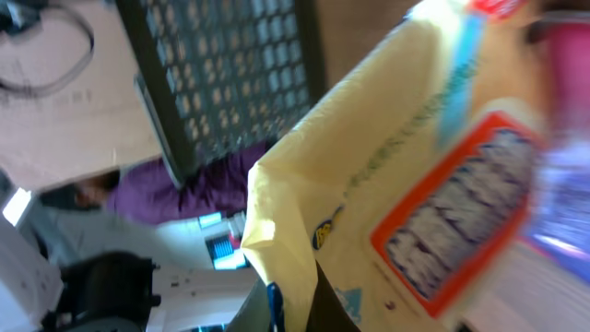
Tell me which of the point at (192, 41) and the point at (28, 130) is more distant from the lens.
point at (28, 130)
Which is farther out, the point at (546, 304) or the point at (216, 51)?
point at (216, 51)
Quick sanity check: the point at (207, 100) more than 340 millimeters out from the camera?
Yes
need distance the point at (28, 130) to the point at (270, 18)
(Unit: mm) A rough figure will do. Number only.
532
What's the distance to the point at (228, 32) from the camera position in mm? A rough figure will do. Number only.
410
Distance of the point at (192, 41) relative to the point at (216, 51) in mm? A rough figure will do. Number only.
33
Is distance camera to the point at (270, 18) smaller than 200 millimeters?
No
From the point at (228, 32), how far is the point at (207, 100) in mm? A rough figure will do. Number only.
97
